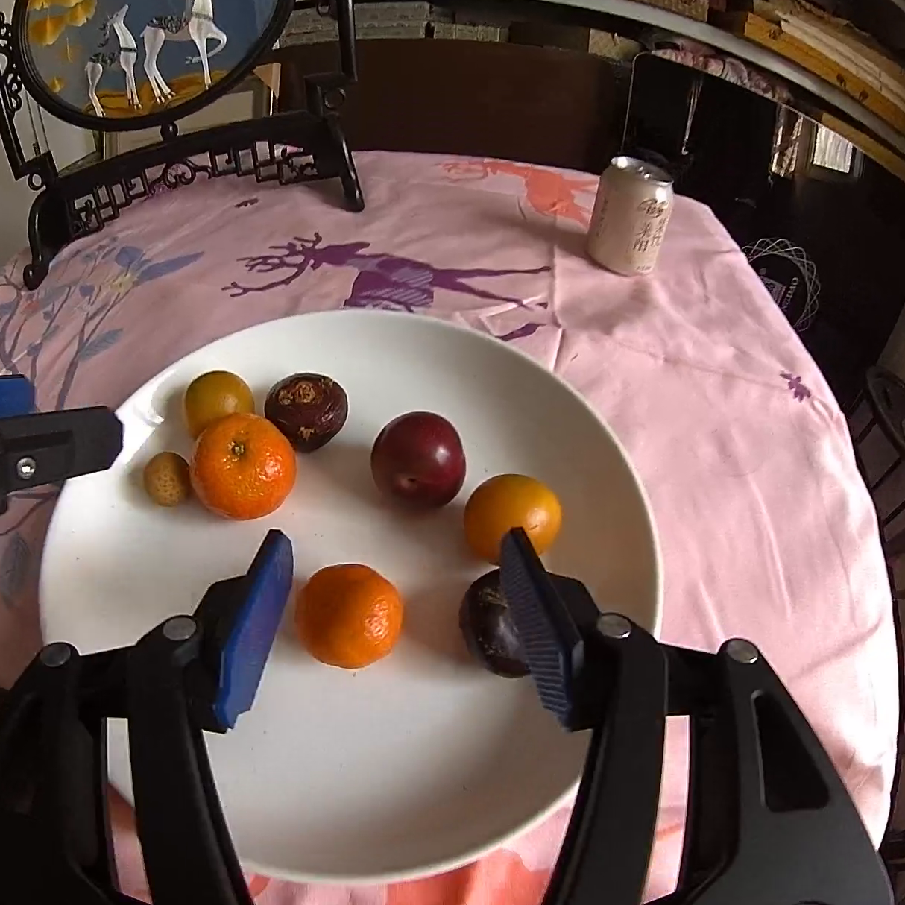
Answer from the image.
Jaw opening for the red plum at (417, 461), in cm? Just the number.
3.8
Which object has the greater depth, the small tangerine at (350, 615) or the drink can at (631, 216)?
drink can
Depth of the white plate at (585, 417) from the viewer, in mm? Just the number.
193
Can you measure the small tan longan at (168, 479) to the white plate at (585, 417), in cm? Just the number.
18.7
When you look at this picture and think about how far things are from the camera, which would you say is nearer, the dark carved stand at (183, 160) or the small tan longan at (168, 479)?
small tan longan
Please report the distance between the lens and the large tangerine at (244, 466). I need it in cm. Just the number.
17.3
